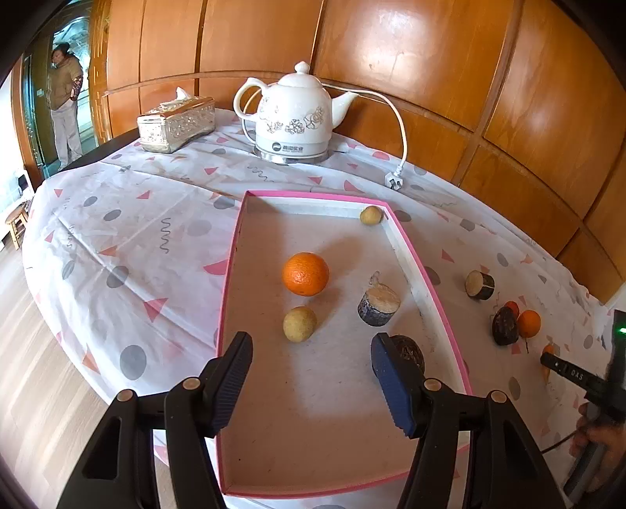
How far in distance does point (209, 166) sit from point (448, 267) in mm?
423

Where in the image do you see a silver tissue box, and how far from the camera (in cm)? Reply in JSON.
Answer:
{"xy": [177, 123], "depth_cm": 38.6}

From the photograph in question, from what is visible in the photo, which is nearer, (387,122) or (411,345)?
(411,345)

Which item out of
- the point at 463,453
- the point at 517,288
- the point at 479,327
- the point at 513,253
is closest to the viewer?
the point at 463,453

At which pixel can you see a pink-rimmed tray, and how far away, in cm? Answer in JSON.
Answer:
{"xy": [234, 250], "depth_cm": 21.3}

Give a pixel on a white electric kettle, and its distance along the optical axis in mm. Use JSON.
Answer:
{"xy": [294, 117], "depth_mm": 347}

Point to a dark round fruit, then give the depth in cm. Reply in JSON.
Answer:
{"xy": [409, 351], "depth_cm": 17.1}

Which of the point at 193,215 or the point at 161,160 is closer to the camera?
the point at 193,215

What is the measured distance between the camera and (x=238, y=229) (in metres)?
0.236

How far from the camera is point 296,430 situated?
144 millimetres

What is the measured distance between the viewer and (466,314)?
9.62 inches

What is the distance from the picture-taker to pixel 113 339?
0.158 meters

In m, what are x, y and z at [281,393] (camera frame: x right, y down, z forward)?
(-0.021, 0.088, 0.160)

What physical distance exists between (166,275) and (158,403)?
181mm

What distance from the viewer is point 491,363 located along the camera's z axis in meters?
0.204

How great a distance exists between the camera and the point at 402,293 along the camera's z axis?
243mm

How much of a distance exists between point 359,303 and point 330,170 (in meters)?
0.254

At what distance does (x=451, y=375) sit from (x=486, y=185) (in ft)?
1.517

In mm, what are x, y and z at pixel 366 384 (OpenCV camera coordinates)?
(45, 89, 174)

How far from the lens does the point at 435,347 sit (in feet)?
0.648

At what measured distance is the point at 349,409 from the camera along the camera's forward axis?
6.24 inches
